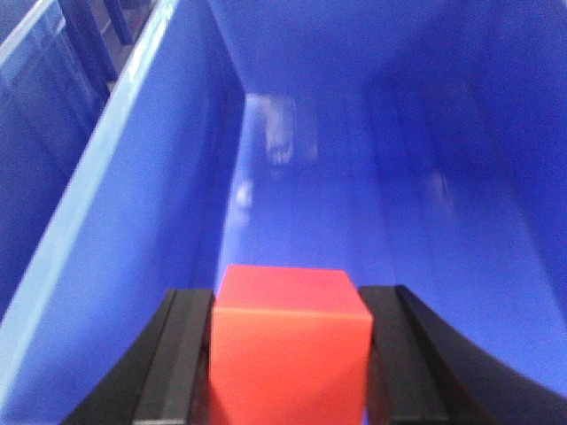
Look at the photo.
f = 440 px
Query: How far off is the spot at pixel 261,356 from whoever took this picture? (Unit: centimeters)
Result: around 9.0 cm
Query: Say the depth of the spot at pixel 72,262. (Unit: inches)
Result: around 9.2 in
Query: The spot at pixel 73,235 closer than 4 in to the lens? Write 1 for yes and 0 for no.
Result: 0
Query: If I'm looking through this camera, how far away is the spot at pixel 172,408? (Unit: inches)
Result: around 2.8 in
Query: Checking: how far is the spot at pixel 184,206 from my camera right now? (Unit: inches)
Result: around 16.0 in
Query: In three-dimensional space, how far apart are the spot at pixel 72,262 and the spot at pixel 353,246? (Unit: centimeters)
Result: around 25.1 cm
